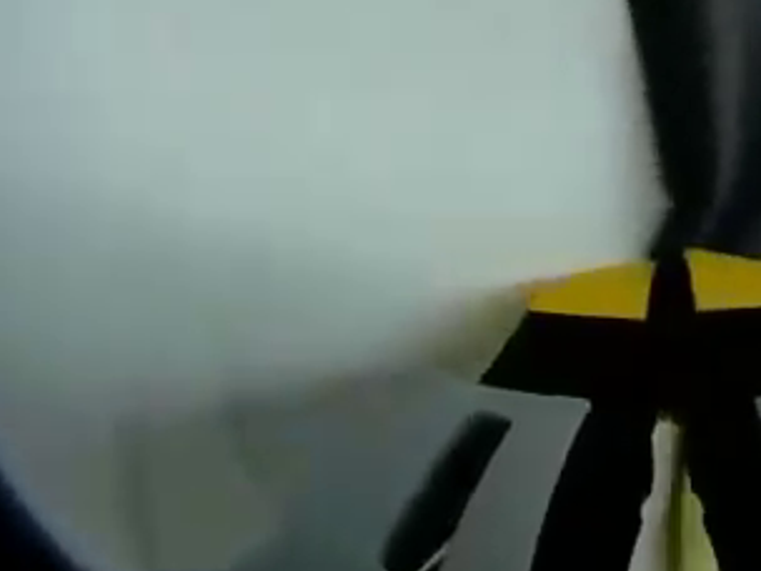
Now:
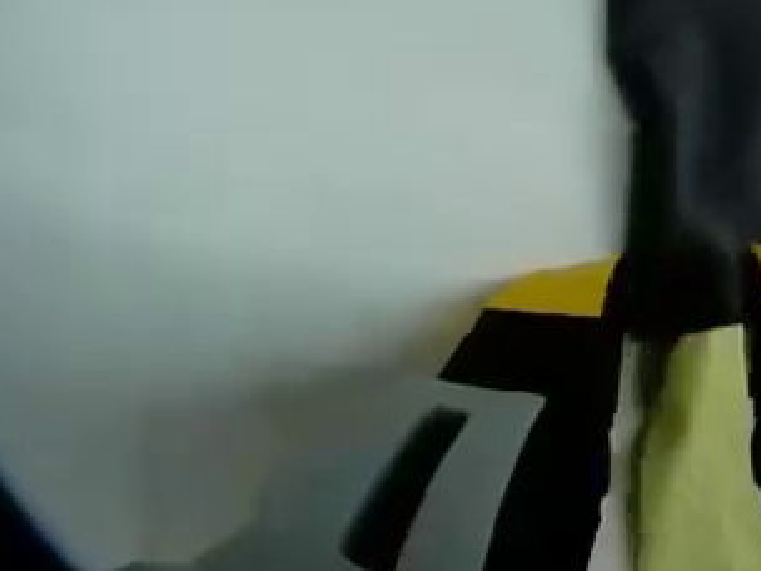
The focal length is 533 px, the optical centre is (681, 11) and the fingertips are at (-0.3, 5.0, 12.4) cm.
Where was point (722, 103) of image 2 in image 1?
[747, 143]
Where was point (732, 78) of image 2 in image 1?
[756, 118]
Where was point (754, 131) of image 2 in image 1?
out of view
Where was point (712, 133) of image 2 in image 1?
[734, 163]
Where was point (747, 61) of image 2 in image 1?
out of view
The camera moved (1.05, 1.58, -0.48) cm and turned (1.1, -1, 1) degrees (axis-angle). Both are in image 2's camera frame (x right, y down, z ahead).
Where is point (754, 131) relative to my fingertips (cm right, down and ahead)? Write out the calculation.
In image 1: out of view, so can't triangulate
Depth ≈ 16.6 cm
Right of the camera = (x - centre x) · depth / focal length = (754 - 681) · 16.6 / 533 = 2.3 cm
Down from the camera = (y - centre y) · depth / focal length = (131 - 11) · 16.6 / 533 = 3.7 cm
From the fingertips = (right, down, depth) - fingertips = (2.3, 3.7, 16.6) - (-0.3, 5.0, 12.4) = (2.6, -1.3, 4.2) cm
Would the fingertips close on that exact spot? no
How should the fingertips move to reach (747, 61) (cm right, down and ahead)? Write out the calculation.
In image 1: out of view, so can't triangulate
Depth ≈ 17.8 cm
Right of the camera = (x - centre x) · depth / focal length = (747 - 681) · 17.8 / 533 = 2.2 cm
Down from the camera = (y - centre y) · depth / focal length = (61 - 11) · 17.8 / 533 = 1.7 cm
From the fingertips = (right, down, depth) - fingertips = (2.2, 1.7, 17.8) - (-0.3, 5.0, 12.4) = (2.5, -3.3, 5.4) cm
Would the fingertips close on that exact spot? no
